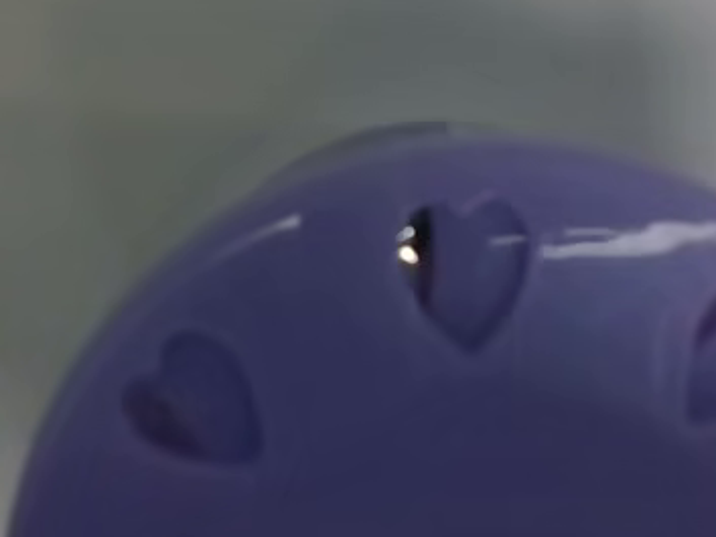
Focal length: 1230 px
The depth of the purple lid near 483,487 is 0.089 m.
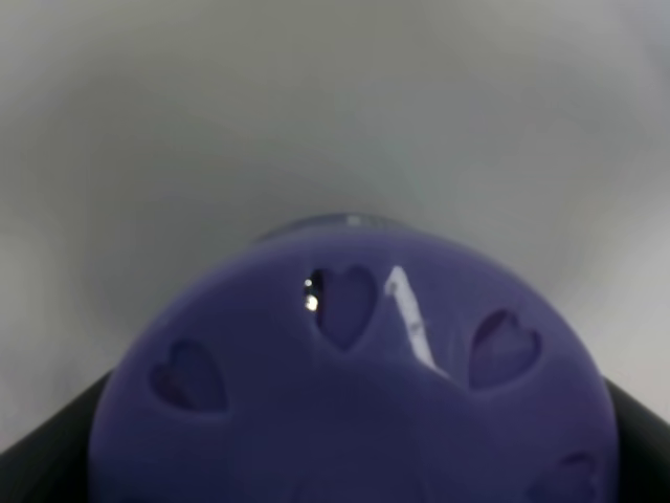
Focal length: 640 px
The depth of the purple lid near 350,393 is 0.079 m.
